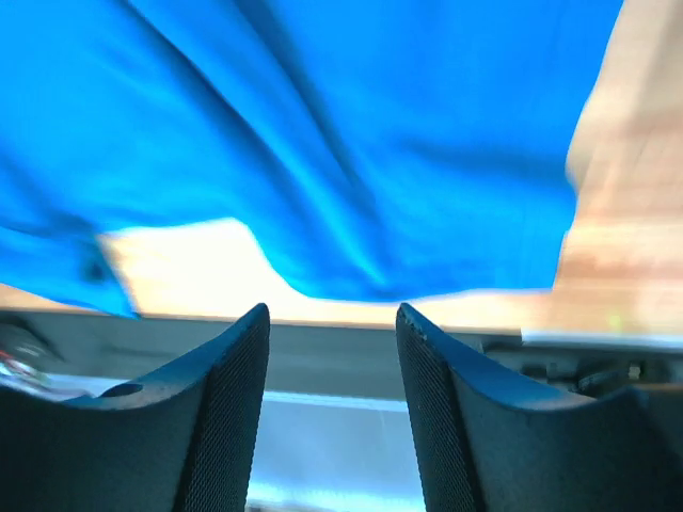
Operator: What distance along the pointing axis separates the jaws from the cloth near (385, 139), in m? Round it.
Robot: 0.09 meters
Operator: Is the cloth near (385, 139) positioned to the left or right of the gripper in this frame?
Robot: right
